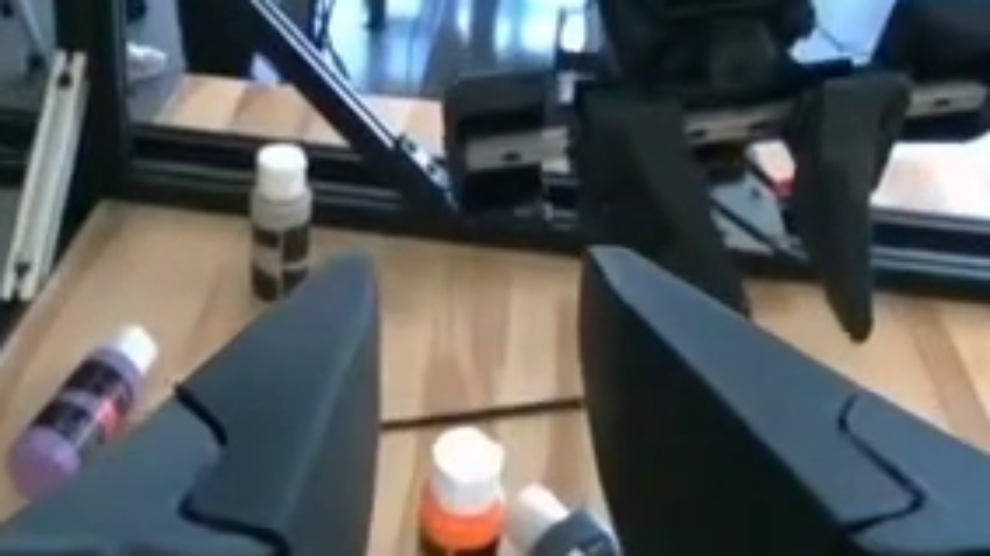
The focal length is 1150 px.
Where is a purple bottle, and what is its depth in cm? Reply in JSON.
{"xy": [96, 400], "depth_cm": 55.0}
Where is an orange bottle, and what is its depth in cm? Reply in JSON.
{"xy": [460, 508], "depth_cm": 43.8}
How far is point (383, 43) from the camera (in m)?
2.62
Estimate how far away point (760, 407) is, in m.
0.07
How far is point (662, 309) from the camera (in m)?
0.09
